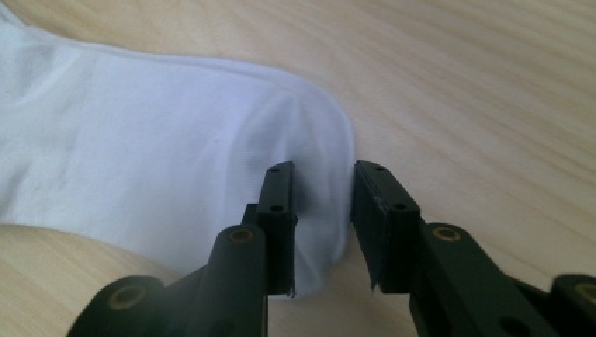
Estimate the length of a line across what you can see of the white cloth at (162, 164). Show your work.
Physical size ≈ 9.0 cm
Opposite edges: (142, 253), (188, 58)
Size in the image = √((188 − 142)² + (253 − 58)²) = 200 px
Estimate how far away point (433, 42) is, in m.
0.124
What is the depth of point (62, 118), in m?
0.138
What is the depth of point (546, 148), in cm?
11.8
